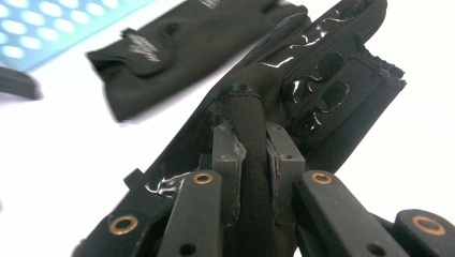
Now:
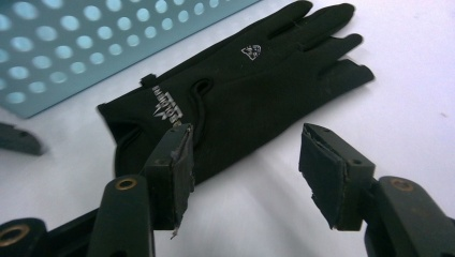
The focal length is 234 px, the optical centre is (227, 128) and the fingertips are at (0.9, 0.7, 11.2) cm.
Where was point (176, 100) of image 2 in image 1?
[151, 41]
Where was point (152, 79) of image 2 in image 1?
[130, 32]
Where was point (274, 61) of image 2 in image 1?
[227, 6]
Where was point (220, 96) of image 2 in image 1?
[186, 34]
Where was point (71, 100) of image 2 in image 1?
[62, 54]
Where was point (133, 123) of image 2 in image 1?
[116, 60]
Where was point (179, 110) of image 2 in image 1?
[154, 47]
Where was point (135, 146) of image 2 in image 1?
[119, 75]
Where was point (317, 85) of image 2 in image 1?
[261, 18]
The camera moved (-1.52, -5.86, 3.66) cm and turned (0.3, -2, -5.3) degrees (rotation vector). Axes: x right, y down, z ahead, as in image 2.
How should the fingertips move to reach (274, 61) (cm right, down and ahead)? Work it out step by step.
In image 1: (227, 6)
Lens distortion: small
Without the rotation = (227, 6) rotated by (-0.3, 2, 5.3) degrees = (246, 8)
Parallax in y = 8 - 61 = -53 px
Pixels from centre = 8 - 128 = -120 px
Depth = (focal length * move down - pixels from centre * move ahead) / parallax = (234 * (-5.86) - (-120) * 3.66) / (-53) = (-1371.24 - (-439.2)) / (-53) = -932.04 / (-53) = 17.6 cm
Right of the camera = (x - centre x) * depth / focal length = (274 - 227) * 17.6 / 234 = 3.5 cm
Down from the camera = (y - centre y) * depth / focal length = (61 - 128) * 17.6 / 234 = -5.0 cm
From the fingertips = (right, down, depth) - fingertips = (3.5, -5.0, 17.6) - (0.9, 0.7, 11.2) = (2.6, -5.7, 6.4) cm
Between the fingers? no
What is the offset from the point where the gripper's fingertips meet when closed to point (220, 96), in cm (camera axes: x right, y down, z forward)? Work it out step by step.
In image 1: (186, 34)
Lens distortion: small
Without the rotation = (186, 34) rotated by (-0.3, 2, 5.3) degrees = (203, 33)
Parallax in y = 33 - 96 = -63 px
Pixels from centre = 33 - 128 = -95 px
Depth = (focal length * move down - pixels from centre * move ahead) / parallax = (234 * (-5.86) - (-95) * 3.66) / (-63) = (-1371.24 - (-347.7)) / (-63) = -1023.54 / (-63) = 16.2 cm
Right of the camera = (x - centre x) * depth / focal length = (220 - 227) * 16.2 / 234 = -0.5 cm
Down from the camera = (y - centre y) * depth / focal length = (96 - 128) * 16.2 / 234 = -2.2 cm
From the fingertips = (right, down, depth) - fingertips = (-0.5, -2.2, 16.2) - (0.9, 0.7, 11.2) = (-1.4, -2.9, 5.0) cm
Between the fingers? no
